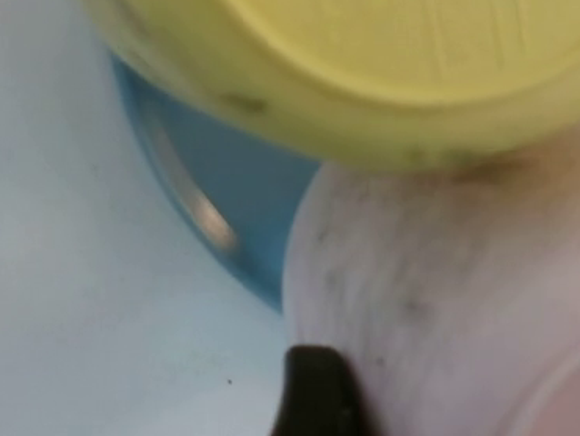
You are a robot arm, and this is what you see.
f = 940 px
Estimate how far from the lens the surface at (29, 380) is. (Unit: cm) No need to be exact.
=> 25 centimetres
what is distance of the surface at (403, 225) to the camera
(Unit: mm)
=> 122 millimetres
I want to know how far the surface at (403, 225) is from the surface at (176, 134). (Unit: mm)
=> 117 millimetres
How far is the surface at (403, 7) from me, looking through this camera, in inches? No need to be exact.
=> 3 inches
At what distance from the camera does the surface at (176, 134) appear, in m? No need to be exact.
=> 0.23 metres
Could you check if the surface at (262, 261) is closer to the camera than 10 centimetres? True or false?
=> false
